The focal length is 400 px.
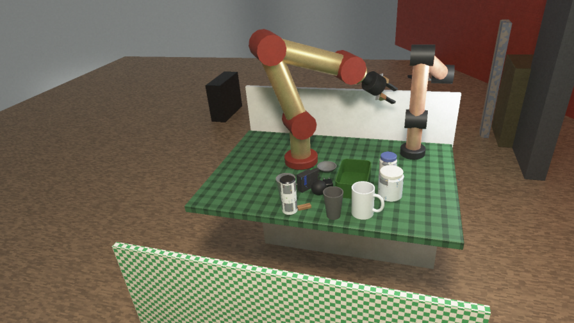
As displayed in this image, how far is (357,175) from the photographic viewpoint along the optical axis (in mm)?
1535

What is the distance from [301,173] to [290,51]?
43.7 centimetres

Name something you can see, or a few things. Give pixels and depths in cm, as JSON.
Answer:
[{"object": "jar", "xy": [391, 183], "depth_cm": 133.7}, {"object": "bin", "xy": [352, 174], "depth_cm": 154.6}, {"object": "mug", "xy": [364, 200], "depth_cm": 126.9}, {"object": "can", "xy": [288, 195], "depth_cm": 130.8}]

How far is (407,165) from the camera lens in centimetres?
158.1

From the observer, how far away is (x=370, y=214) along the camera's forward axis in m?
1.305

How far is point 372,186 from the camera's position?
1298 mm

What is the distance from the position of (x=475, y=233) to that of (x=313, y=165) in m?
1.320

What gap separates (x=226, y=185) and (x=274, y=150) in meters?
0.319

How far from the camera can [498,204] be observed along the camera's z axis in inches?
101.35

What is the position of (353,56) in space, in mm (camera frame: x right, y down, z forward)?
(247, -389, 1458)

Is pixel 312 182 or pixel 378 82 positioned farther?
pixel 378 82

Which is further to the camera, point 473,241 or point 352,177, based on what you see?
point 473,241

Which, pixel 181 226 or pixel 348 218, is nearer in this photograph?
pixel 348 218

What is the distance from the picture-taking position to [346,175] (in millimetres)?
1540

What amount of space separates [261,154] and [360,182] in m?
0.566

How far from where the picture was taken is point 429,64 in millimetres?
1445

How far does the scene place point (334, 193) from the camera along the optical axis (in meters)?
1.323

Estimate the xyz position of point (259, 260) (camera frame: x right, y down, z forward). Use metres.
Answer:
(-0.161, 0.572, 2.282)
